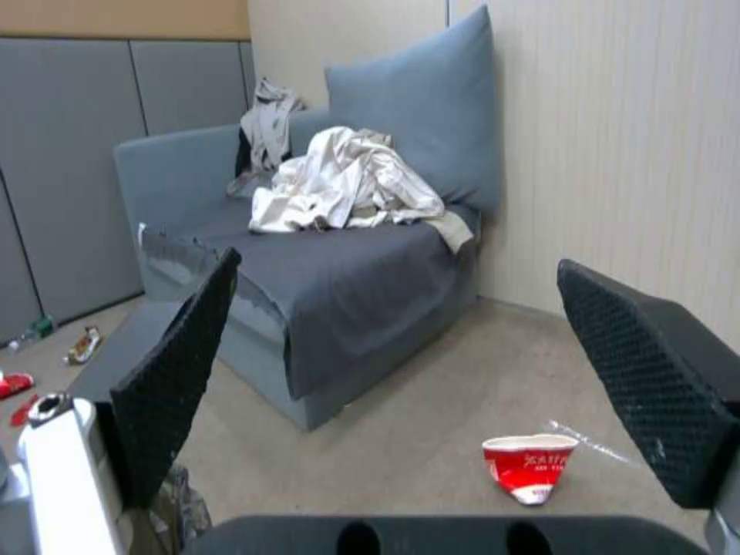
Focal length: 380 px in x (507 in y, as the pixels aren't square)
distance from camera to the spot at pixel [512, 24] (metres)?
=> That's 1.043 metres.
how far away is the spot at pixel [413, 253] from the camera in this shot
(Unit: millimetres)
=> The camera is 962 millimetres from the spot at pixel [413, 253].
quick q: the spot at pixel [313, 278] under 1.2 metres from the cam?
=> yes
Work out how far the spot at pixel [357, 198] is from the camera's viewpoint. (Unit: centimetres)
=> I'd estimate 108.3 centimetres.
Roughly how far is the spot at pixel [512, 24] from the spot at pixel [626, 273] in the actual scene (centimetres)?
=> Straight line: 59.8 centimetres.
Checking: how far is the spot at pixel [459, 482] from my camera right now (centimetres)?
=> It's about 69.6 centimetres away.
